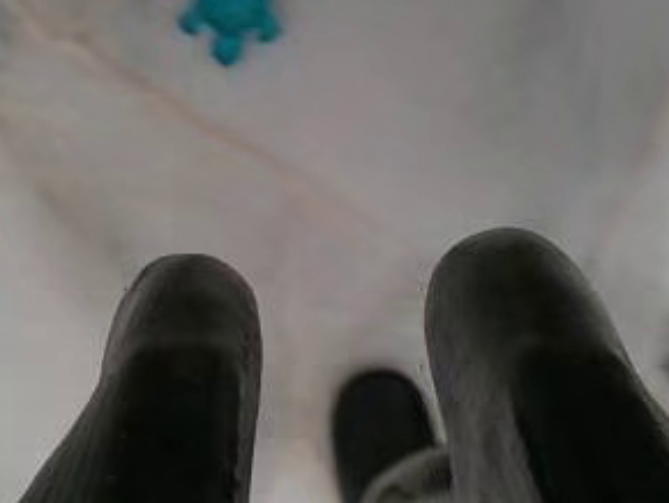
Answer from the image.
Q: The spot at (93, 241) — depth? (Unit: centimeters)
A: I'd estimate 61.6 cm.
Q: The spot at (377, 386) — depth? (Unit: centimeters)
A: I'd estimate 61.0 cm.
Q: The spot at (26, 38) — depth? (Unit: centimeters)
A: I'd estimate 61.2 cm.
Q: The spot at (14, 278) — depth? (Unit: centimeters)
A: I'd estimate 61.5 cm.
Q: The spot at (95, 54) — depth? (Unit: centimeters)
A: I'd estimate 61.3 cm.
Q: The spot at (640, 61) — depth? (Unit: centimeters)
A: I'd estimate 63.0 cm.
